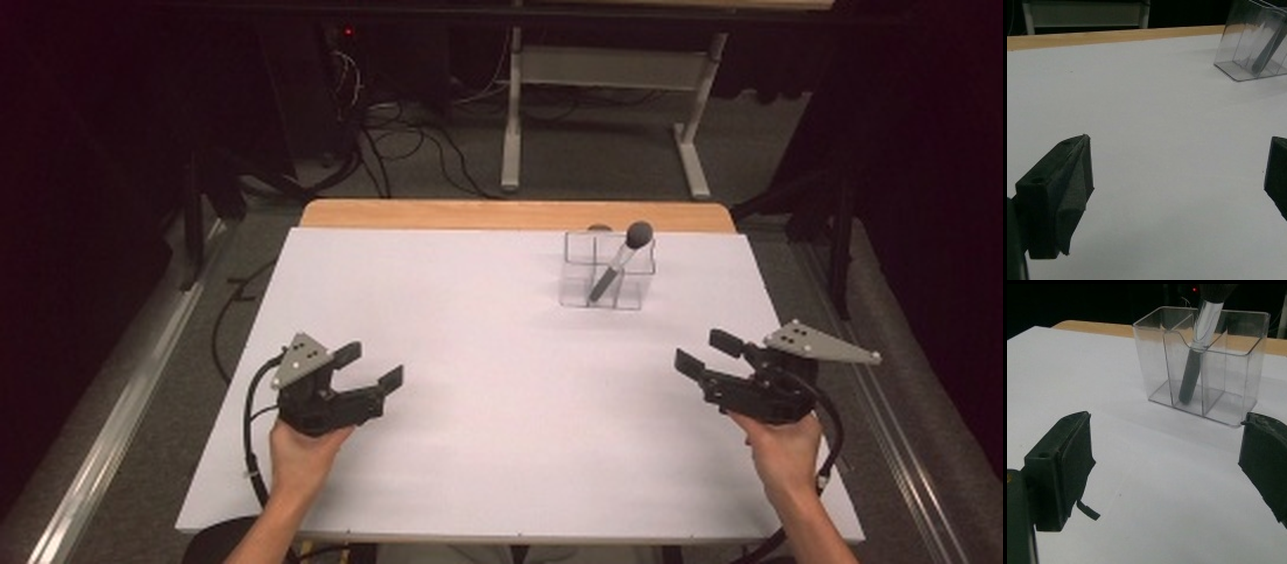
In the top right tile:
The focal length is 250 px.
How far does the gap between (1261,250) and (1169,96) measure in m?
0.197

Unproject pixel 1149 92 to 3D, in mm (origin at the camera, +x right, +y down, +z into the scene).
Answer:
(4, -58, 313)

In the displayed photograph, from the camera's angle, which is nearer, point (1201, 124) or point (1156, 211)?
point (1156, 211)

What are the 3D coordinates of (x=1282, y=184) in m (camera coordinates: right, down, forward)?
(0.048, 0.016, 0.088)

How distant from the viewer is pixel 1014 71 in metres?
0.306

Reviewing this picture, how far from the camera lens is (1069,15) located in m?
1.548

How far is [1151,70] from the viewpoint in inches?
14.01

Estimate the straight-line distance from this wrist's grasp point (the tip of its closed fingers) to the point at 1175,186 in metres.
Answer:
0.103

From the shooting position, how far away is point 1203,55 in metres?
0.421

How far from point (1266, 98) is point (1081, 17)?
1543mm

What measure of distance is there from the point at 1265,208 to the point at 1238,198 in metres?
0.023

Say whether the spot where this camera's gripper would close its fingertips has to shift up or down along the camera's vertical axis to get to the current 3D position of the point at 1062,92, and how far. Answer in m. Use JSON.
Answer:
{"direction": "up", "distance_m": 0.061}

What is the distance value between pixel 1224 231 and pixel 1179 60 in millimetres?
285

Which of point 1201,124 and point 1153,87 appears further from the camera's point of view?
point 1153,87

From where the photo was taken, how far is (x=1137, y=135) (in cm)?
25.1

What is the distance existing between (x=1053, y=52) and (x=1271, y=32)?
0.296 metres

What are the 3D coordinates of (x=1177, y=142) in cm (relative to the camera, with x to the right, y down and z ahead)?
(3.1, 0.3, 25.2)

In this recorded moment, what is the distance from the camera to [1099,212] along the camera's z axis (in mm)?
184

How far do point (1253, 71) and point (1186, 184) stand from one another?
23.7 centimetres

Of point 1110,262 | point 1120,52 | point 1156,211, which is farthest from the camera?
point 1120,52

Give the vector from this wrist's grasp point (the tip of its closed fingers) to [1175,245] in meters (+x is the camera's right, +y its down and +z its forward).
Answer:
(0.007, 0.065, 0.060)

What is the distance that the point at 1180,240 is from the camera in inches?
6.93

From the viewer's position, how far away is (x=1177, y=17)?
1.844 meters

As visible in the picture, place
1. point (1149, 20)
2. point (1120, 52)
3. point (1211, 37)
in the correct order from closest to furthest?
point (1120, 52), point (1211, 37), point (1149, 20)

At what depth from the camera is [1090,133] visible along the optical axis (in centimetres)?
24.5

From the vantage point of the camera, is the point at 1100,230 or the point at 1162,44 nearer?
the point at 1100,230

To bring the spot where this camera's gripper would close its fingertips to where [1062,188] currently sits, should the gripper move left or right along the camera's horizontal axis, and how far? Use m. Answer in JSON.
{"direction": "left", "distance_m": 0.037}
